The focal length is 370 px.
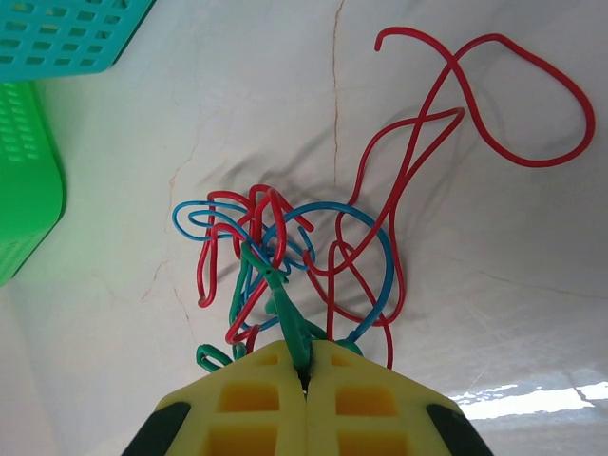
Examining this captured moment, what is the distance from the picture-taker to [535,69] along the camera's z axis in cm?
10.3

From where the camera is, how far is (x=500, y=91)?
108mm

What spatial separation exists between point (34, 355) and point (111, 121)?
27.3 centimetres

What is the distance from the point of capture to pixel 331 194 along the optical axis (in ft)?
0.478

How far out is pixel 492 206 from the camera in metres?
0.114

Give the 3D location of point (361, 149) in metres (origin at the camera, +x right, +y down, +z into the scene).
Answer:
(0.022, -0.029, 0.136)

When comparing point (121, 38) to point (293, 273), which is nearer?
point (293, 273)

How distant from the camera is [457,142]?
0.384ft

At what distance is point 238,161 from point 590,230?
0.133 m

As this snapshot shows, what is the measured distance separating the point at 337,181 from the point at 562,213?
73 millimetres

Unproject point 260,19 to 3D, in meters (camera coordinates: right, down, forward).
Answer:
(-0.017, -0.087, 0.154)

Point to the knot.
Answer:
[279,241]

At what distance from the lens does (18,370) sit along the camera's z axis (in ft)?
1.298

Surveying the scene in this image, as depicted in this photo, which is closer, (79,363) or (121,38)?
(121,38)

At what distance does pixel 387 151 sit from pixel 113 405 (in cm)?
27.6

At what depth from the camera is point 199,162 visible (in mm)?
187

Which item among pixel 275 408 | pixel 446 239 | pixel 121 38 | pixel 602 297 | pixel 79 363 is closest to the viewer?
pixel 275 408

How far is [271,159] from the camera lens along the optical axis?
16.1cm
